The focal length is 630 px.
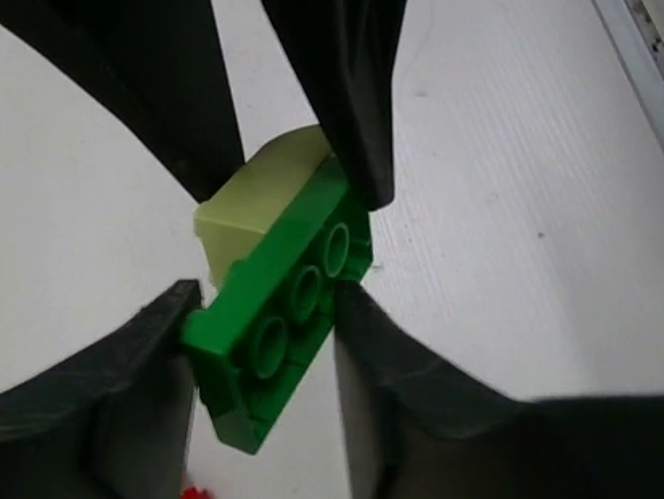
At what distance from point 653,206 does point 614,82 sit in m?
0.08

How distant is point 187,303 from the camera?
0.13m

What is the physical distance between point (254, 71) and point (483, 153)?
0.602 ft

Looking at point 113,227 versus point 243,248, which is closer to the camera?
point 243,248

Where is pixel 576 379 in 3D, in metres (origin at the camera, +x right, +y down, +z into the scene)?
(0.138, 0.073, 0.370)

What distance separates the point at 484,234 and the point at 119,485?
13.43 inches

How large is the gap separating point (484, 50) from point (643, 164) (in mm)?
121

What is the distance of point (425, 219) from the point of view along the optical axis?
0.41 metres

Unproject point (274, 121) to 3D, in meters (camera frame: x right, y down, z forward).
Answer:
(-0.043, -0.094, 0.460)

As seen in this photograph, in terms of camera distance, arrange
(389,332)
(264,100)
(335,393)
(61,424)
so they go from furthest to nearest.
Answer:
(264,100)
(335,393)
(389,332)
(61,424)

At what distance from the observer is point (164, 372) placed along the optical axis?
0.11 metres

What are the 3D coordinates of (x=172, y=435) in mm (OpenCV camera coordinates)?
(-30, 35, 117)

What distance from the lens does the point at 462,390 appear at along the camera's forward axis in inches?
3.28

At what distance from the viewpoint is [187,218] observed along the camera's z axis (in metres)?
0.47

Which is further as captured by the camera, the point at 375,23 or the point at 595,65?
the point at 595,65

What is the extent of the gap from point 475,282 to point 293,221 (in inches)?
11.09

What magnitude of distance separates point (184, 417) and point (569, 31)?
36.6 centimetres

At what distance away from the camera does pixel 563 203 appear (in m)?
0.39

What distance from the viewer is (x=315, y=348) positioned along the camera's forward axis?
0.14m

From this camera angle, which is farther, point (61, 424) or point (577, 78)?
point (577, 78)

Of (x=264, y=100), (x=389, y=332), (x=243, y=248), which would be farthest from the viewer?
(x=264, y=100)

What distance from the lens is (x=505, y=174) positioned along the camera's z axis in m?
0.40

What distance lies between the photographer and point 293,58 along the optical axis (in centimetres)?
11.7
